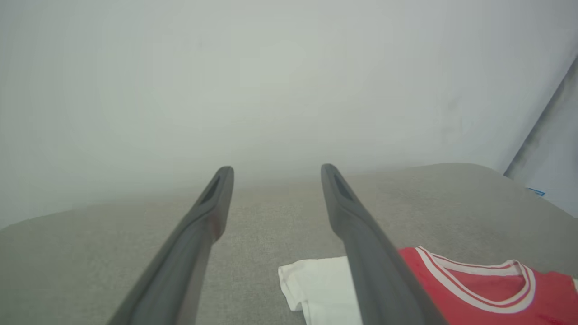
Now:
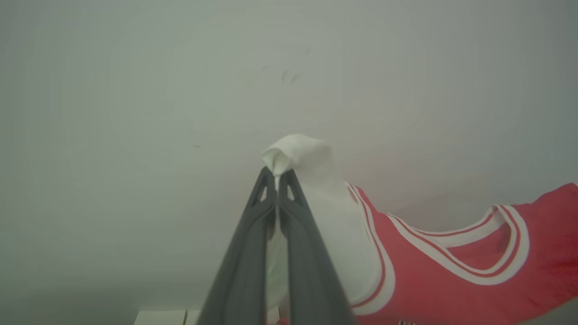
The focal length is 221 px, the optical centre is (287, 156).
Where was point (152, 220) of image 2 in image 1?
[123, 146]
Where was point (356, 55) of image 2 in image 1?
[228, 17]
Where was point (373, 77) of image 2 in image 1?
[242, 30]
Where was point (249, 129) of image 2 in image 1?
[173, 72]
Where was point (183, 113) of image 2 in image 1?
[128, 67]
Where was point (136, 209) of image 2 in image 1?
[111, 140]
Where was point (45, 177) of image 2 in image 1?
[40, 128]
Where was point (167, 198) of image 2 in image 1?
[131, 129]
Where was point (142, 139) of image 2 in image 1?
[105, 89]
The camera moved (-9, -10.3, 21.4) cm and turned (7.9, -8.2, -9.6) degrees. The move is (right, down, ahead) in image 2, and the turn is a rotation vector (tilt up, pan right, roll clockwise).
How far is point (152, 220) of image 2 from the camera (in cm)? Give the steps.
Same point in image 1: (123, 146)
Lens distortion: small
Without the rotation = (123, 146) rotated by (-7.9, 8.2, 9.6) degrees = (169, 154)
Shift in y = 154 - 220 = -66 px
Pixels from centre = 154 - 156 = -2 px
Depth = (focal length * move down - pixels from centre * move ahead) / shift = (221 * (-10.3) - (-2) * 21.4) / (-66) = (-2276.3 - (-42.8)) / (-66) = -2233.5 / (-66) = 33.8 cm
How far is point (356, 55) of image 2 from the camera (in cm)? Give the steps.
Same point in image 1: (228, 17)
Lens distortion: small
Without the rotation = (228, 17) rotated by (-7.9, 8.2, 9.6) degrees = (283, 54)
Shift in x = 283 - 356 = -73 px
Pixels from centre = 283 - 287 = -4 px
Depth = (focal length * move right - pixels from centre * move ahead) / shift = (221 * (-9) - (-4) * 21.4) / (-73) = (-1989 - (-85.6)) / (-73) = -1903.4 / (-73) = 26.1 cm
